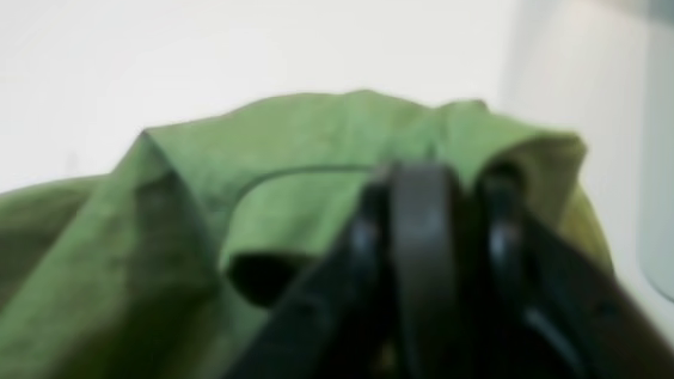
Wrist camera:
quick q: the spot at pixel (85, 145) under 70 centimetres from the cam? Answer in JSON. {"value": true}
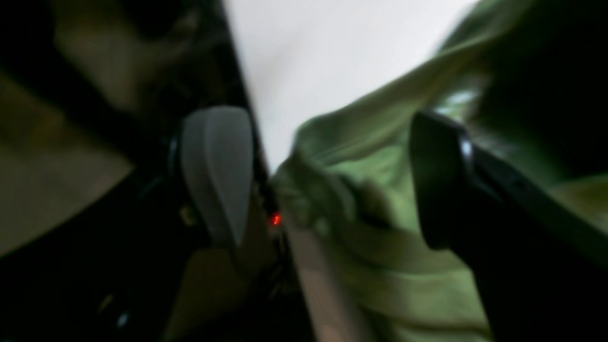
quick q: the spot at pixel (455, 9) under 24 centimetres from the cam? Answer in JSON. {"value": true}
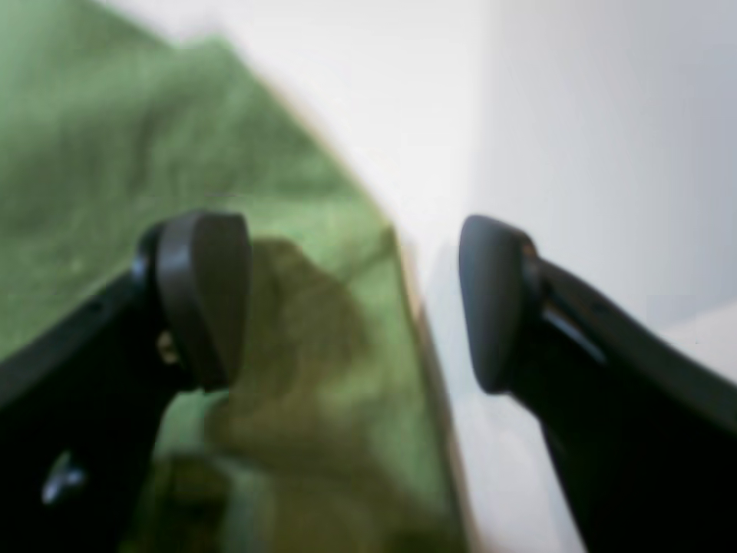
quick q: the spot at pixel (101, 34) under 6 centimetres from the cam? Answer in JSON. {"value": false}
